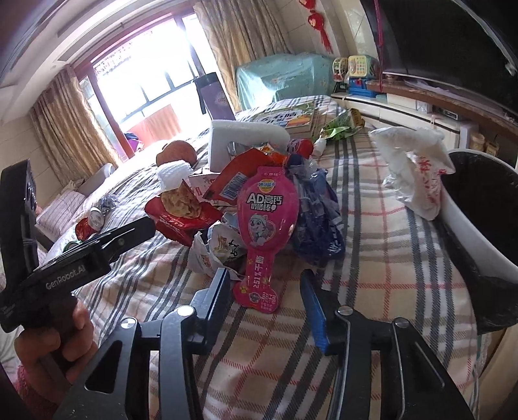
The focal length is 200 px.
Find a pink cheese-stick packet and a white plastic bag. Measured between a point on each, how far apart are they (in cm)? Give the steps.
Pink cheese-stick packet: at (267, 199), depth ≈ 13.5 cm
White plastic bag: at (416, 156), depth ≈ 12.6 cm
Gap in the image plane ≈ 13.4 cm
Depth gap = 13.5 - 12.6 = 0.9 cm
Straight-line distance = √(gap in the image plane² + depth gap²) = √(13.4² + 0.9²) = 13.4 cm
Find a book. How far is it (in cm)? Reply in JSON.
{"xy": [297, 118], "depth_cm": 36.5}
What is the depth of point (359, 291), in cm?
12.3
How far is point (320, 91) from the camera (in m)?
1.403
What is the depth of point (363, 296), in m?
0.119
